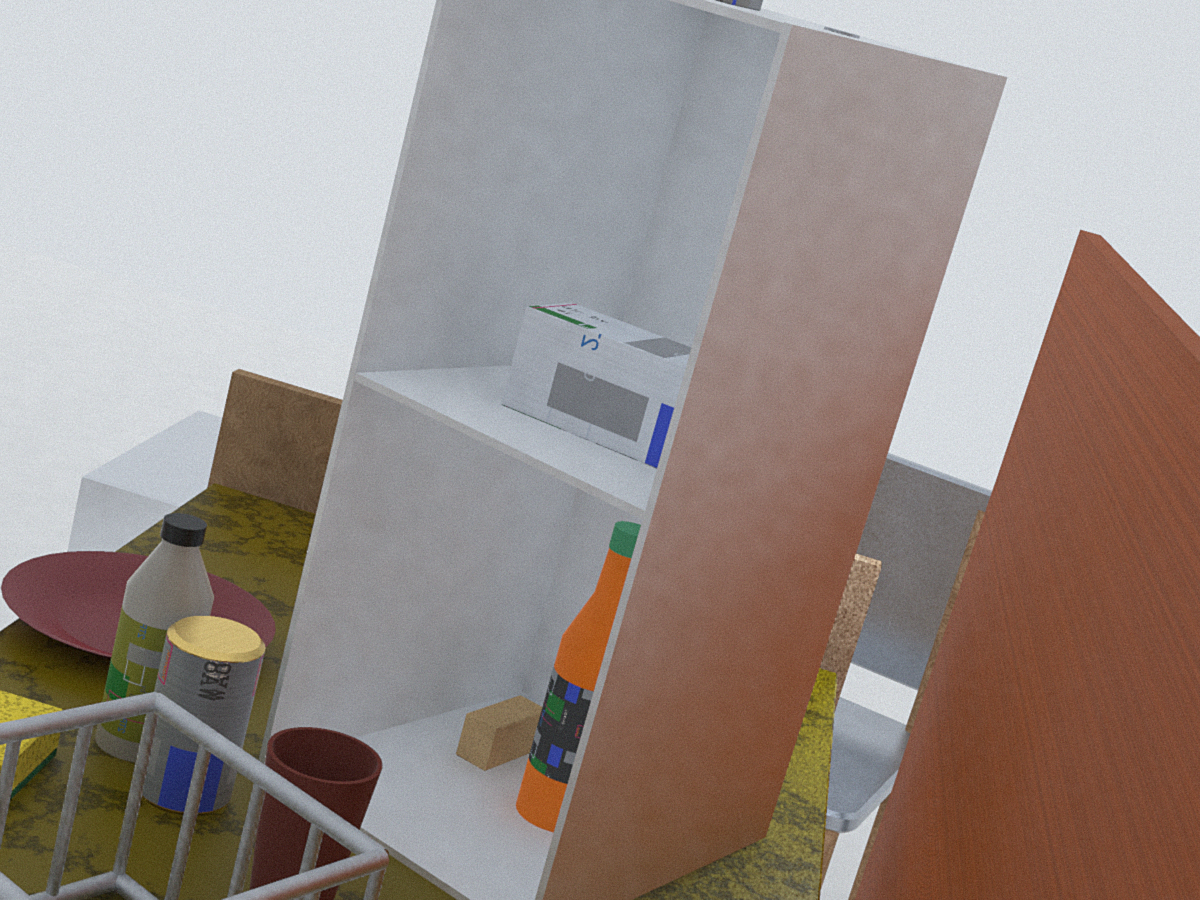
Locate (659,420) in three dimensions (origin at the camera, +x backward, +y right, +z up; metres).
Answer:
(-1.213, 0.039, 0.019)

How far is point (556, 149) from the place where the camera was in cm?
133.7

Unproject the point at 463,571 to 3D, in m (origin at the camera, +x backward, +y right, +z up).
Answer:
(-1.440, -0.107, -0.095)

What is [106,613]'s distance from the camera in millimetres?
1509

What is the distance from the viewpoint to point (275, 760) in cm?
110.9

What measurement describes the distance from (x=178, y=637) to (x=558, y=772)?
0.296 metres

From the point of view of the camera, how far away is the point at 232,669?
1.213 meters

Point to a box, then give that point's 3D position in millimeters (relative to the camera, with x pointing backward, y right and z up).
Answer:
(499, 732), at (-1406, -77, -216)

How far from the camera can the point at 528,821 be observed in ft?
4.430

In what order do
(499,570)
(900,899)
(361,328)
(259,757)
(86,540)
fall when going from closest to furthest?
(361,328)
(259,757)
(499,570)
(900,899)
(86,540)

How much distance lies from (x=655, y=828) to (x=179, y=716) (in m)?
0.364

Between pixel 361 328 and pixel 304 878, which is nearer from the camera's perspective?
pixel 304 878

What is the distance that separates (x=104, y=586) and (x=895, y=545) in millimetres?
1487

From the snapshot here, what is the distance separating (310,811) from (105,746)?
337 mm

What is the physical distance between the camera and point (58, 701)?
135.0cm

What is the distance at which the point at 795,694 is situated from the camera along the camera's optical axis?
1.386 meters

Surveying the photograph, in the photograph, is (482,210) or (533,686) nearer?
(482,210)

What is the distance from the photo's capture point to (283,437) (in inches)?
74.32
